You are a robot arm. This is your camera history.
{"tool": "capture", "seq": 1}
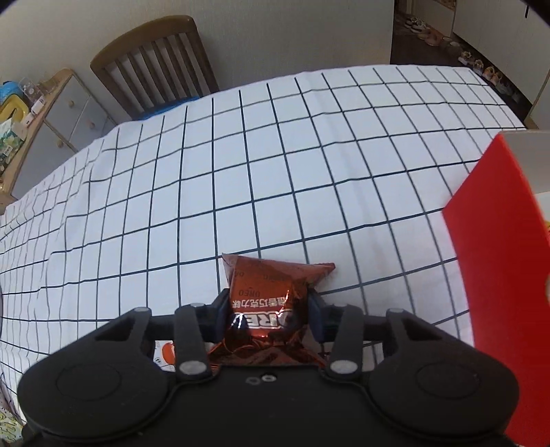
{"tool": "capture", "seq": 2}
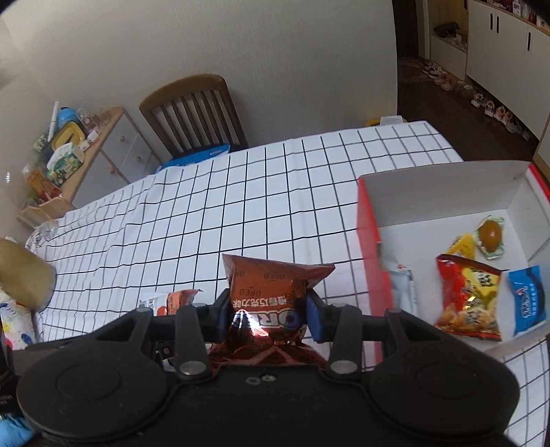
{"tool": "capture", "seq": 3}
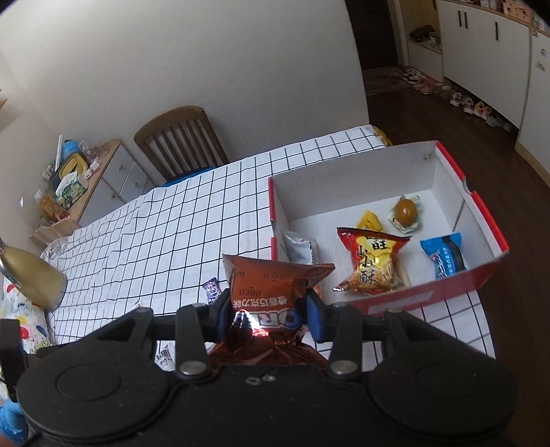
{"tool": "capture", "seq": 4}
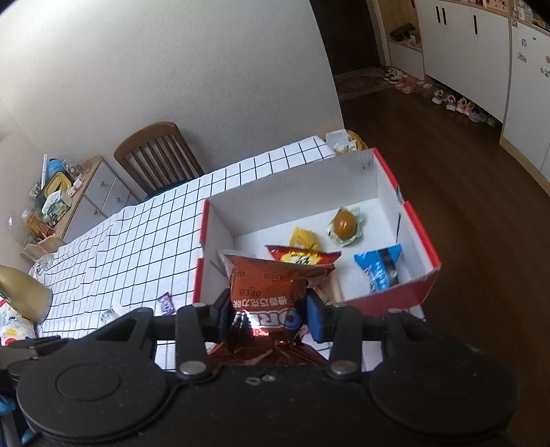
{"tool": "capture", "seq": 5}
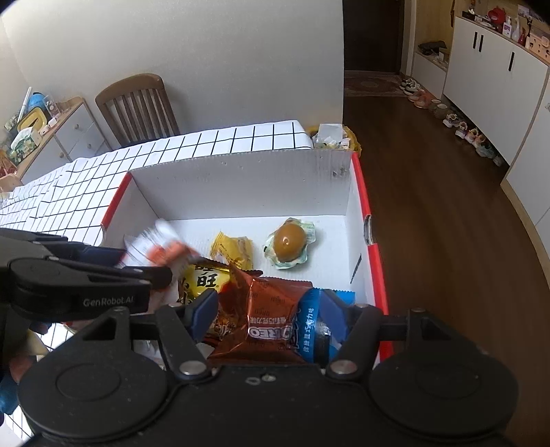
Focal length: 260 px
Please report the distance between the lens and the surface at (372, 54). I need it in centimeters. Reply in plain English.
The depth is 203.0 cm.
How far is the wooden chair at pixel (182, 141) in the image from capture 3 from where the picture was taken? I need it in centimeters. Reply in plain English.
The depth is 119.0 cm.
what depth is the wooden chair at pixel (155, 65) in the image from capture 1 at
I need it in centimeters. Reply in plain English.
It's roughly 72.3 cm from the lens.
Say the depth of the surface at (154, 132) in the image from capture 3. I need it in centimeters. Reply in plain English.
It's 111.4 cm away.
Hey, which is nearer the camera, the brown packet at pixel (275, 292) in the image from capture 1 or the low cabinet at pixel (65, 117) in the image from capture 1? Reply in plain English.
The brown packet is nearer the lens.
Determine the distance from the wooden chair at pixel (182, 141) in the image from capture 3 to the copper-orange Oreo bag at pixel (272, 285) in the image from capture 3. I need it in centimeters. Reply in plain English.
Close to 125.7 cm.
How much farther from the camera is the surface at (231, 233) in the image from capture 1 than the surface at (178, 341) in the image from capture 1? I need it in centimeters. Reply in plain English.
The surface at (231, 233) in the image from capture 1 is farther by 15.9 cm.
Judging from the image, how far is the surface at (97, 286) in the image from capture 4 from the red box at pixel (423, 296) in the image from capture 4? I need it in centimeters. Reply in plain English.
Close to 68.9 cm.
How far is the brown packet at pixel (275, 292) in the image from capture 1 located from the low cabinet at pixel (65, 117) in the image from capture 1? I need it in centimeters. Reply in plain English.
Somewhere around 93.6 cm.
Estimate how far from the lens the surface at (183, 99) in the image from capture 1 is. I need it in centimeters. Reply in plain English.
Approximately 83.8 cm.
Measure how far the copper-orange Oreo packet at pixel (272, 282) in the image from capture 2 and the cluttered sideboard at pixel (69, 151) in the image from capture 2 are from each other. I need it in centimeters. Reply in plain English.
97.8 cm or so.
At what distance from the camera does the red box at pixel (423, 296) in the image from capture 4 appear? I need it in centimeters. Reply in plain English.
Its depth is about 26.7 cm.
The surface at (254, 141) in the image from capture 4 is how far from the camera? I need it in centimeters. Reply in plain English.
About 128.1 cm from the camera.
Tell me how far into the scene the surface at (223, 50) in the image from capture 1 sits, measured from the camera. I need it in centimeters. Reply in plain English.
The camera is 76.4 cm from the surface at (223, 50) in the image from capture 1.
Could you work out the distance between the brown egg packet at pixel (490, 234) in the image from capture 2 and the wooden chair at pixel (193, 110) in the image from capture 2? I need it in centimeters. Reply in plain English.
They're about 114.6 cm apart.
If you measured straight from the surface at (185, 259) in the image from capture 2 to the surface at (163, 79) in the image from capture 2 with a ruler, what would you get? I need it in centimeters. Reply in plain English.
Just about 91.5 cm.
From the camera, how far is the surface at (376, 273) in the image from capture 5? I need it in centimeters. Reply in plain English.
Estimated at 17.3 cm.
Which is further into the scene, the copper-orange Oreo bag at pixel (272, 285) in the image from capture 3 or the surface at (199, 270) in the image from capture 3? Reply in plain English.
Farther: the surface at (199, 270) in the image from capture 3
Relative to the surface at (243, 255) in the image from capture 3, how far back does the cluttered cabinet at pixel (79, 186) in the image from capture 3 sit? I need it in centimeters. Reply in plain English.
It's 40.9 cm deeper.
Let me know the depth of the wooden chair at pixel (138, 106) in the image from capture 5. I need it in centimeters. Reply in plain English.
100.1 cm or so.
